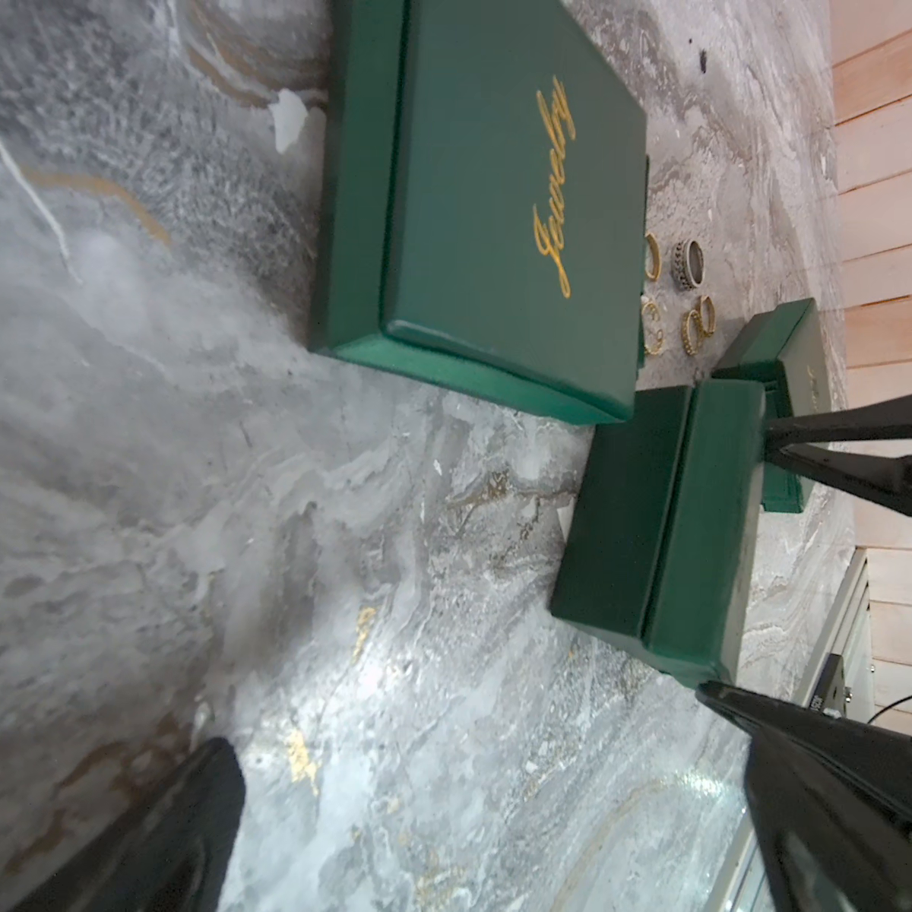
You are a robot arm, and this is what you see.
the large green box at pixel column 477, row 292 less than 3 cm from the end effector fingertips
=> No.
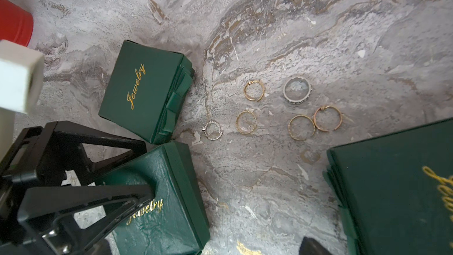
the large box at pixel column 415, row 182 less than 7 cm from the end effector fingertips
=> No.
